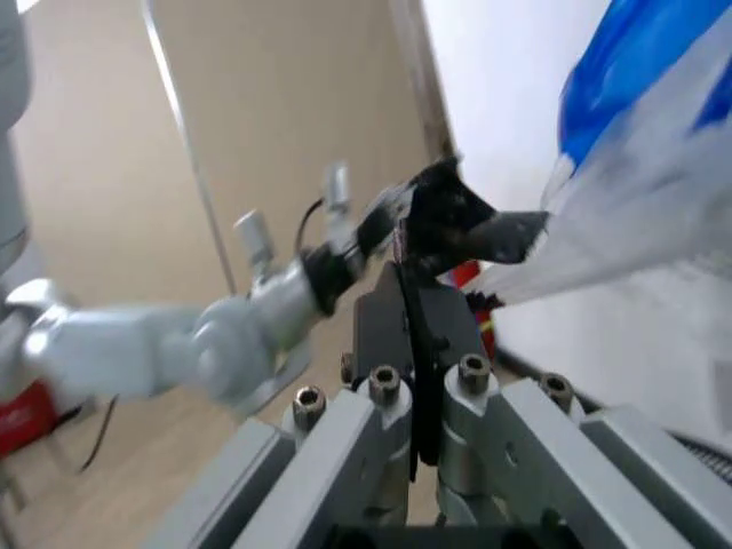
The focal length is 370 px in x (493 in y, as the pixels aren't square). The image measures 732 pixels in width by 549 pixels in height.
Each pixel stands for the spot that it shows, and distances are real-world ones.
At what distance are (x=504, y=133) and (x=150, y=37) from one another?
2.14m

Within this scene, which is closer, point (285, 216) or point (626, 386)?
point (626, 386)

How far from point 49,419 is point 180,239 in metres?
1.47

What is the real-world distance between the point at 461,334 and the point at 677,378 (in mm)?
611

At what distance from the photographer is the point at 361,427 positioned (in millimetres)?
75

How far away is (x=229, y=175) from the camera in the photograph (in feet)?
7.22

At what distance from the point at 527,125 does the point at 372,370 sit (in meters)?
0.71

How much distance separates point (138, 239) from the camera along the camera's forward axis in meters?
2.27

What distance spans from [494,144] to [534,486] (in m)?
0.82

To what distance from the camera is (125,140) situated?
216.0 centimetres

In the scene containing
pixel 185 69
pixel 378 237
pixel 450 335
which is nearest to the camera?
pixel 450 335

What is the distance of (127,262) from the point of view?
229.2 centimetres

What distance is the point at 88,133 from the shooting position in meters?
2.14

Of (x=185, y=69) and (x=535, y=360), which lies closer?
(x=535, y=360)

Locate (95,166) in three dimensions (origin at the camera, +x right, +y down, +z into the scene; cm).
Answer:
(-158.1, -50.1, 217.8)

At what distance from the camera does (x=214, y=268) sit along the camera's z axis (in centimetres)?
232.5

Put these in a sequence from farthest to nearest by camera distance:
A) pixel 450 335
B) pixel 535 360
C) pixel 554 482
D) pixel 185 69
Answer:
pixel 185 69 > pixel 535 360 > pixel 450 335 > pixel 554 482

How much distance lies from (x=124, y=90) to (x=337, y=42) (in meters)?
1.25

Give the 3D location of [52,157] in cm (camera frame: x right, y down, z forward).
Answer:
(-182.2, -53.7, 215.6)

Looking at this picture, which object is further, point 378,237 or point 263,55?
point 263,55

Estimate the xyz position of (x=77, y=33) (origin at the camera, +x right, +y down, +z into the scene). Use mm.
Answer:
(-1597, -1032, 2057)

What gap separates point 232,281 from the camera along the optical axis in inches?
91.69

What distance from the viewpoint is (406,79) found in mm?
2210
